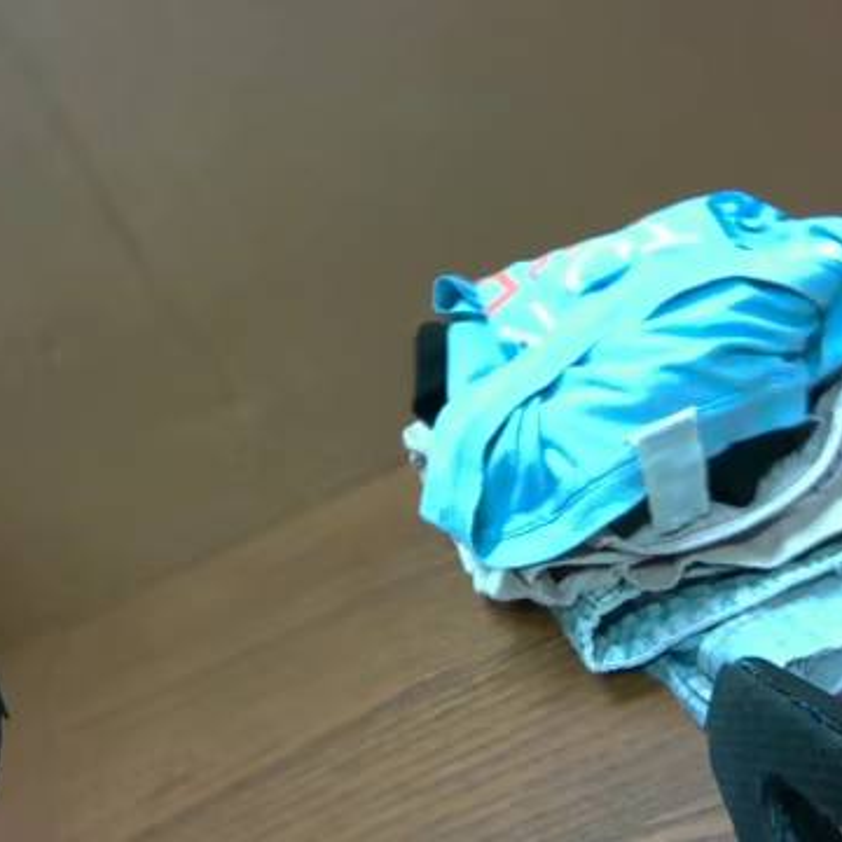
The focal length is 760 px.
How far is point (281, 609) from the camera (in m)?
0.545
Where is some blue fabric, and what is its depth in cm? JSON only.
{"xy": [716, 305], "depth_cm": 30.3}
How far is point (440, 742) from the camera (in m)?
0.372
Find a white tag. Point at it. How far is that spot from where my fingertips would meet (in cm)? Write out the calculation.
Where the fingertips would meet: pixel (351, 696), depth ≈ 9.5 cm
White tag: pixel (670, 447), depth ≈ 29.8 cm
Forward = object depth - fingertip depth = 29.8 - 9.5 = 20.3 cm
Right of the fingertips ≈ 12.5 cm
Down from the fingertips ≈ -2.3 cm
Distance = √(forward² + right² + down²) = √(20.3² + 12.5² + (-2.3)²) = 24.0 cm
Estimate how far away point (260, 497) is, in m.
0.657
